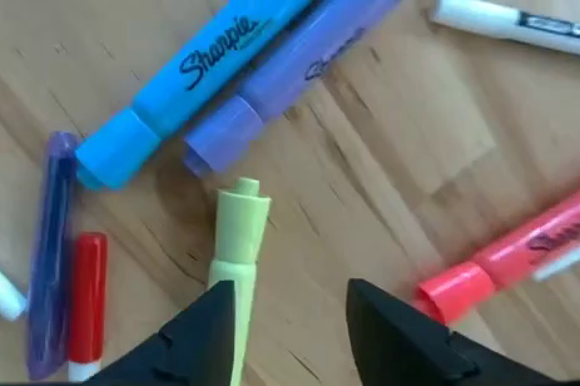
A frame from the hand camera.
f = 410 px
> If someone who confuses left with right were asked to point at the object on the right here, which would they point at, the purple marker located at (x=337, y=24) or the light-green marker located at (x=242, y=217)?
the light-green marker
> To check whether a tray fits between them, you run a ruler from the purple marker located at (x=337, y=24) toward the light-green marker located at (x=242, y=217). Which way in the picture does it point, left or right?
left
